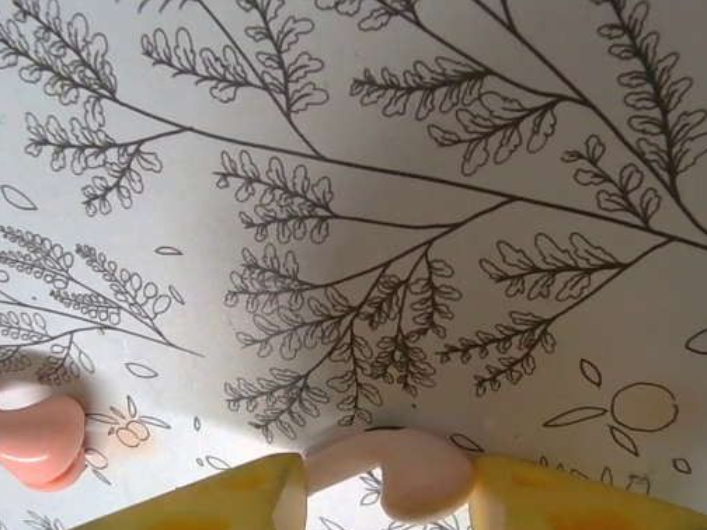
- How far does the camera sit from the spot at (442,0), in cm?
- 6.5 cm.
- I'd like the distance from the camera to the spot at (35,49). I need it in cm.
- 8.4 cm.
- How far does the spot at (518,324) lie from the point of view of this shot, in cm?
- 7.8 cm.
